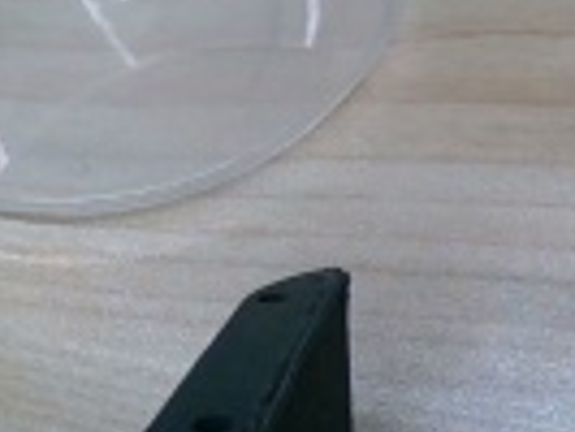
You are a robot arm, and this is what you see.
Operator: Who is nearer to the camera, pixel (205, 157) or pixel (265, 390)? Tell me briefly.
Robot: Pixel (265, 390) is in front.
Operator: Find the distance between the spot at (84, 2) and the camera. Tell me briefly.
Robot: It's 16.1 cm away.
Operator: Find how much deeper pixel (88, 166) is than pixel (490, 356) in this image. Tell me briefly.
Robot: Pixel (88, 166) is 2.8 cm farther back.
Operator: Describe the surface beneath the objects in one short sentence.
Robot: It is a pale surface with a wood-grain pattern.
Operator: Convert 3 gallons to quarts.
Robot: 12 quarts
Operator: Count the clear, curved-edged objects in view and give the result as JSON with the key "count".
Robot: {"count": 1}
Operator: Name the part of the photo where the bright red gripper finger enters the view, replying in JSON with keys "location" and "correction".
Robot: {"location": "bottom edge", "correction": "the gripper finger is black, not bright red"}
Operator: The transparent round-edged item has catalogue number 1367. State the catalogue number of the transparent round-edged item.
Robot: Catalogue number 1367
